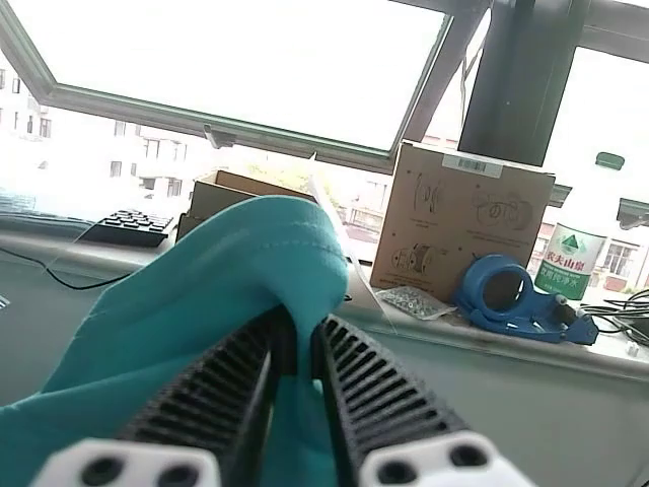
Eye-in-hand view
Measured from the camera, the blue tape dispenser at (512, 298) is 58 centimeters away.
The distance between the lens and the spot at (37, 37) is 71 centimeters.
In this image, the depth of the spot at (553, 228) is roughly 62 centimeters.
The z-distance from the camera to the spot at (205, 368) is 10 centimeters.
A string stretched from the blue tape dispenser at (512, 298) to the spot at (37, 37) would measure 80 centimeters.
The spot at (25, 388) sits 57 centimeters from the camera.
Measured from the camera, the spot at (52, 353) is 56 centimeters away.
